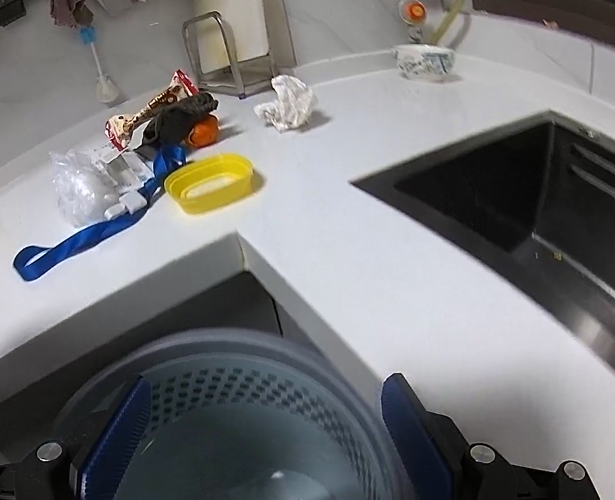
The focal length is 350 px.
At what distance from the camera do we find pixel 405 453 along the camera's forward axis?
8.4 centimetres

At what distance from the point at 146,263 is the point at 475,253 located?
0.21 m

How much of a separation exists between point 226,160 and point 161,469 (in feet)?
1.02

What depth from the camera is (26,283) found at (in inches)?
9.11

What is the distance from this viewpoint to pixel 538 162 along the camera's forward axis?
0.42m

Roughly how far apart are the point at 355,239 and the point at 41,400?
10.85 inches

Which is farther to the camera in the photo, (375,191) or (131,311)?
(375,191)

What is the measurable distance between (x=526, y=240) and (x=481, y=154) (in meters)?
0.25

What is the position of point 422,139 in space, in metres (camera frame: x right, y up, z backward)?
(0.118, 0.114, -0.337)

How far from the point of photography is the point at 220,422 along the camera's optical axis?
0.988 feet

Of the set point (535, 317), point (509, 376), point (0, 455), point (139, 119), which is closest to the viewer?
point (509, 376)

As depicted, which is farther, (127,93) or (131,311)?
(127,93)

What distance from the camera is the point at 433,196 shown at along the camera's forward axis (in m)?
0.30

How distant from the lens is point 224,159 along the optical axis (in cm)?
30.5

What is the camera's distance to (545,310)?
0.16m

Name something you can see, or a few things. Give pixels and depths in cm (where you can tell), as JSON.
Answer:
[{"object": "grey perforated trash bin", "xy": [242, 364], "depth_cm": 25.7}, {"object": "black sink", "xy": [552, 214], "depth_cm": 45.7}, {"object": "metal rack", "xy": [219, 53]}, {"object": "patterned bowl", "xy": [426, 62], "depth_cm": 50.5}]

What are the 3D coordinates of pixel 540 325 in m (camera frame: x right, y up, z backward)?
(0.121, -0.034, -0.150)

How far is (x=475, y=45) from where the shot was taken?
0.55 m
